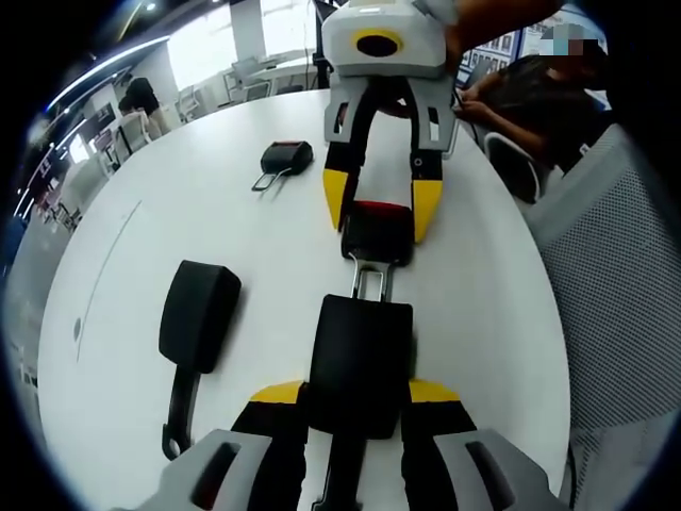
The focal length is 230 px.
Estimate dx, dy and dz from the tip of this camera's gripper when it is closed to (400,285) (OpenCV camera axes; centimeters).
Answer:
(3.1, -4.9, 3.8)

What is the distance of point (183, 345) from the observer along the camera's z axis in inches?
4.31

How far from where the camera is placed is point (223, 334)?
13.6cm

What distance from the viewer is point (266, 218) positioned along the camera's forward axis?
7.57 inches

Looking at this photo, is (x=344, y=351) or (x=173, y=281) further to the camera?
(x=173, y=281)

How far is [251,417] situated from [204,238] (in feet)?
0.59

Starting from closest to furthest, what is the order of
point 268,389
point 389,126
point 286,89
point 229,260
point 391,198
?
point 268,389
point 229,260
point 391,198
point 389,126
point 286,89

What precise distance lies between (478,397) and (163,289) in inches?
10.65

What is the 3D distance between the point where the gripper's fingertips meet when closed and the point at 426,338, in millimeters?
51

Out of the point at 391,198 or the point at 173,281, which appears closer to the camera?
the point at 173,281

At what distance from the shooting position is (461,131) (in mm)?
294

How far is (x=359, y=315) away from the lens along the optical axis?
0.347 ft

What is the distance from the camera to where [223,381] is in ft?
0.40

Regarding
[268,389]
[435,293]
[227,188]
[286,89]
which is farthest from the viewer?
[286,89]

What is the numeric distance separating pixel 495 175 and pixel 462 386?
0.836 feet

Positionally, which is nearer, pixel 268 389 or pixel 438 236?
pixel 268 389

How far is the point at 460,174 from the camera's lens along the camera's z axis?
0.22 m

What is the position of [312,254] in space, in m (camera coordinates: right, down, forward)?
(-0.029, -0.014, 0.169)

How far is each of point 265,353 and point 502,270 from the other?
0.19 metres

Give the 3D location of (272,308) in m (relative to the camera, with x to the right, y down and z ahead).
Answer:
(-0.054, 0.024, 0.148)

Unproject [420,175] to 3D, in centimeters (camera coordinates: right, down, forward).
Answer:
(4.8, -6.7, 13.9)

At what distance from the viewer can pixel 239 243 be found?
7.04 inches

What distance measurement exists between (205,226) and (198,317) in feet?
0.40

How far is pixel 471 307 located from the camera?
143 mm

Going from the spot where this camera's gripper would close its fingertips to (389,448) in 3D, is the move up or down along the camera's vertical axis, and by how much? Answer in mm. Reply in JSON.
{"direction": "down", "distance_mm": 43}

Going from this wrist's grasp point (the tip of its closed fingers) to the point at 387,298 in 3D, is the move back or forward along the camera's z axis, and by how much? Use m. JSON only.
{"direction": "forward", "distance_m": 0.034}

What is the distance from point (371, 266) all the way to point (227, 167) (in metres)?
0.25
